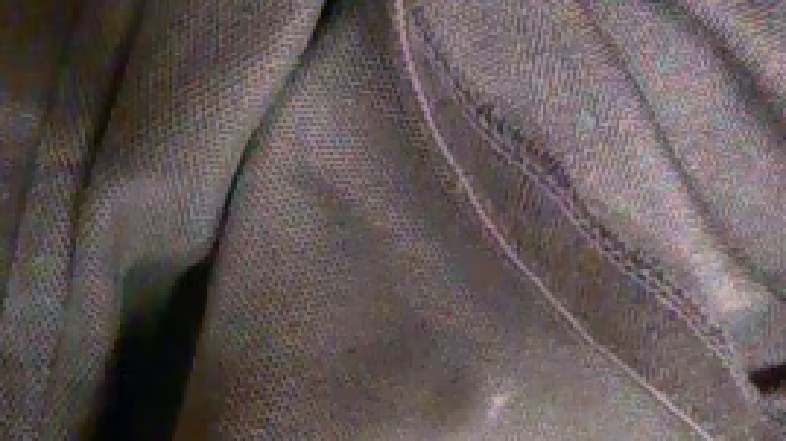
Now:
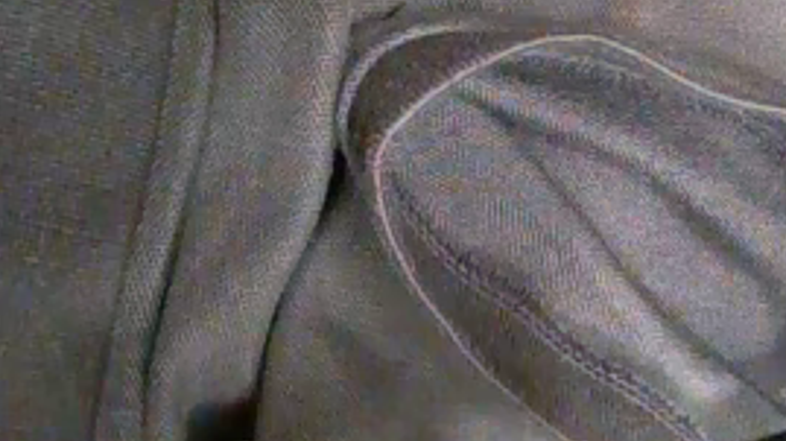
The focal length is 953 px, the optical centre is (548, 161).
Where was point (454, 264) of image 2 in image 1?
[473, 115]
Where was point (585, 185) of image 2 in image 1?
[635, 40]
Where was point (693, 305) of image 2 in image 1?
[735, 201]
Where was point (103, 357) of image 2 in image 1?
[25, 190]
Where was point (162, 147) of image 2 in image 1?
out of view
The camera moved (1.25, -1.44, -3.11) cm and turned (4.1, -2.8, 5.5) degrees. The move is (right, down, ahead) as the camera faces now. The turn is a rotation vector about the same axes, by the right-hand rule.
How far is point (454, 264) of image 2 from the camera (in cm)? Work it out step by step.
Match in image 1: (473, 115)
Lens distortion: small
Without the rotation = (473, 115) rotated by (-4.1, 2.8, -5.5) degrees = (519, 188)
Parallax in y = 188 - 264 = -76 px
Pixels from centre = 188 - 161 = 27 px
Depth = (focal length * move down - pixels from centre * move ahead) / parallax = (953 * (-1.44) - 27 * (-3.11)) / (-76) = (-1372.32 - (-83.97)) / (-76) = -1288.35 / (-76) = 17.0 cm
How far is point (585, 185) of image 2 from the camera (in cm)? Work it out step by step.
Match in image 1: (635, 40)
Lens distortion: small
Without the rotation = (635, 40) rotated by (-4.1, 2.8, -5.5) degrees = (673, 98)
Parallax in x = 673 - 585 = 88 px
Pixels from centre = 673 - 548 = 125 px
Depth = (focal length * move right - pixels from centre * move ahead) / parallax = (953 * 1.25 - 125 * (-3.11)) / 88 = (1191.25 - (-388.75)) / 88 = 1580 / 88 = 18.0 cm
